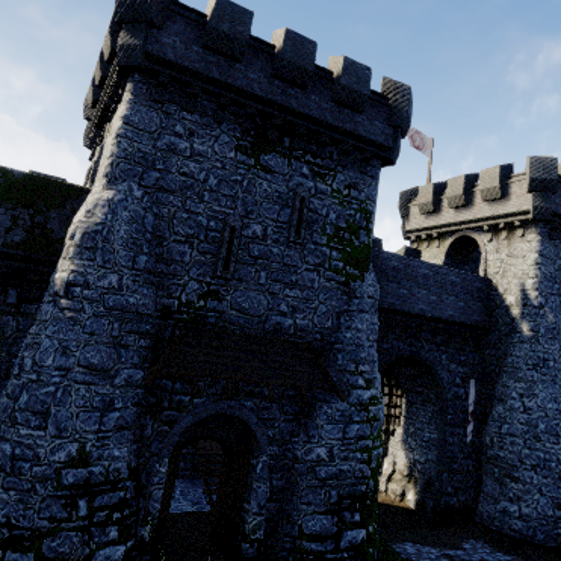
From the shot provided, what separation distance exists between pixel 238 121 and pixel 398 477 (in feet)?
64.2

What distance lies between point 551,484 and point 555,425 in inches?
92.0

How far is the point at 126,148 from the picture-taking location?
573 inches

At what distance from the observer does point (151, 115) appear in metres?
14.9

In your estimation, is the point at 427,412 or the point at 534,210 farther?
the point at 427,412

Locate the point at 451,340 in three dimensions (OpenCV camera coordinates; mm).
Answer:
(8614, 2854, 24345)

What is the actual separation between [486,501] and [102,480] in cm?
1753

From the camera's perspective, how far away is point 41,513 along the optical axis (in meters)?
12.8

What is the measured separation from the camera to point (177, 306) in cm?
1525

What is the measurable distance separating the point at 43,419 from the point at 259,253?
7382mm

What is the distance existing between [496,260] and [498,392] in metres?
6.63

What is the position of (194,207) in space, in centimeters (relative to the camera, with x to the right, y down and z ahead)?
(-268, -241, 1546)

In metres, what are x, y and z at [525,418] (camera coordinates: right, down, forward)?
(11.04, 5.98, 22.09)

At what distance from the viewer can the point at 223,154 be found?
15873mm

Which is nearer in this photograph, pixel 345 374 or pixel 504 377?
pixel 345 374

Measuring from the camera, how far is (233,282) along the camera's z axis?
16024 millimetres

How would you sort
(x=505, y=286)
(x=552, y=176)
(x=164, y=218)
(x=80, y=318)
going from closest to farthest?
(x=80, y=318), (x=164, y=218), (x=552, y=176), (x=505, y=286)

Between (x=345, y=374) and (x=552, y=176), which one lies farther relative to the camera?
(x=552, y=176)

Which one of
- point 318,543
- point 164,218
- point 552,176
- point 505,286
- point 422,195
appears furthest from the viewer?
point 422,195

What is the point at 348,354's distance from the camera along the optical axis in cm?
1750

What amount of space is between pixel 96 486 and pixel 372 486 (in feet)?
28.9

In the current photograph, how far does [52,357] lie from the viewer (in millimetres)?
13199

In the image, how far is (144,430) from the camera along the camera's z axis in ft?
48.7
